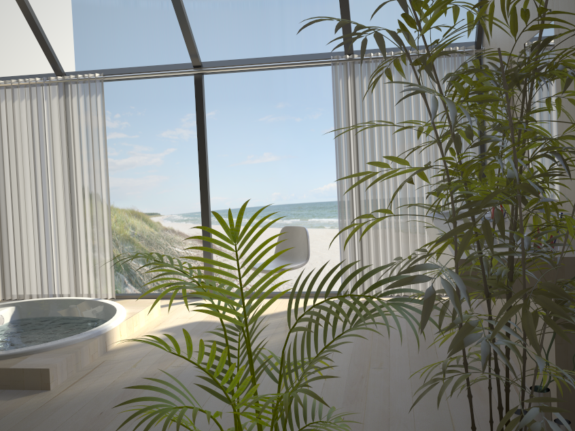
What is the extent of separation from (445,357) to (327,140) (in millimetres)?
12126

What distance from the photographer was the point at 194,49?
524 cm

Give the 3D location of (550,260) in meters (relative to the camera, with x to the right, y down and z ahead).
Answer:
(0.61, 0.10, 1.40)

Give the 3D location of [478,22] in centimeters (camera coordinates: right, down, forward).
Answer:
(155, -156, 476)

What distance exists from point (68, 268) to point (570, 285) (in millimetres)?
4963

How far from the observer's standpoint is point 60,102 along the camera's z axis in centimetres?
554

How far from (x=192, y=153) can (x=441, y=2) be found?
14418 mm

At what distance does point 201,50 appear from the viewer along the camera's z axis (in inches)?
600

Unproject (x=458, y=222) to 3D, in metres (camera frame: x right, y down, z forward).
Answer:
(1.12, 0.05, 3.93)

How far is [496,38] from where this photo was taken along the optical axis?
14.0 ft

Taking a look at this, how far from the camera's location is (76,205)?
18.5 ft

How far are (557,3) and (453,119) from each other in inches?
74.7

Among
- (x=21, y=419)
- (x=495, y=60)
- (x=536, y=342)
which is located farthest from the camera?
(x=21, y=419)

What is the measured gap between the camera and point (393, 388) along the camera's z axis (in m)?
3.25

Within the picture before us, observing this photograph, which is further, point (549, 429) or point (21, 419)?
point (21, 419)

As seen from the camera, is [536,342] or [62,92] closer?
[536,342]

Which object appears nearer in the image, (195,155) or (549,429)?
(549,429)

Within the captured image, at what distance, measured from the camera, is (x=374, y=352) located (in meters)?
3.85

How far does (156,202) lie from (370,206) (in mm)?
10875

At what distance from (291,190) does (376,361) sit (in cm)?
1213

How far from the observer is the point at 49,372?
3479 mm

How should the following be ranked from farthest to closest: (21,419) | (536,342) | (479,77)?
(21,419) → (479,77) → (536,342)

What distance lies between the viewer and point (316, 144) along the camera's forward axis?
51.0 feet
